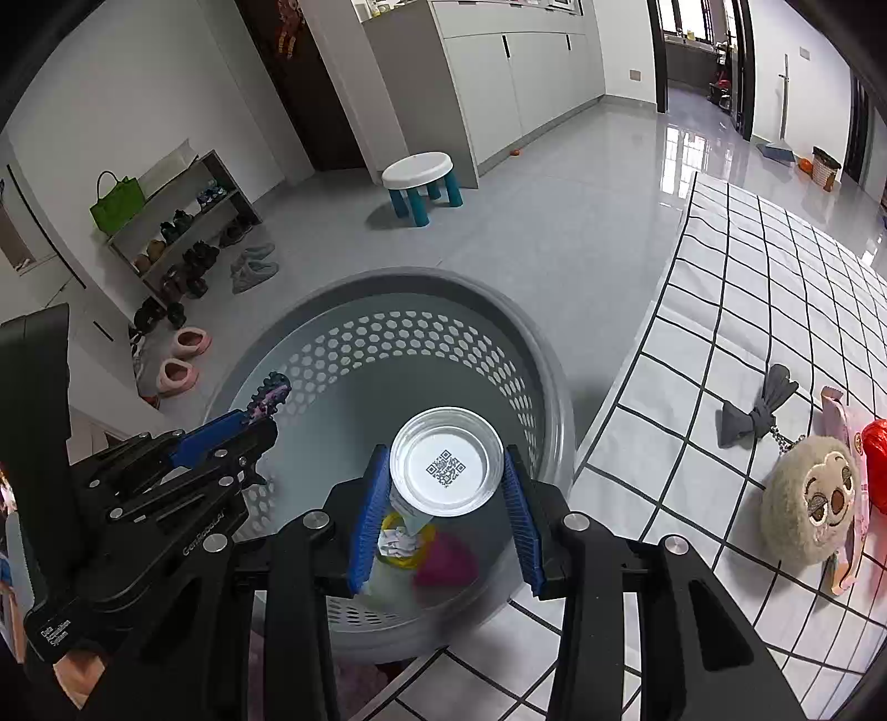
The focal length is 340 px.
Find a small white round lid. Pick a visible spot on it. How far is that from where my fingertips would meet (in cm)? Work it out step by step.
Where the fingertips would meet: at (448, 472), depth ≈ 12.9 cm
Small white round lid: at (448, 461), depth ≈ 12.6 cm
Forward = object depth − fingertip depth = 12.6 − 12.9 = -0.3 cm
Right of the fingertips ≈ 0.0 cm
Down from the fingertips ≈ -0.5 cm
Straight-line distance = √(forward² + right² + down²) = √((-0.3)² + 0.0² + (-0.5)²) = 0.6 cm
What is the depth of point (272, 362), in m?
0.268
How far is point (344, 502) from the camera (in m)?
0.086
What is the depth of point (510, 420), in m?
0.265
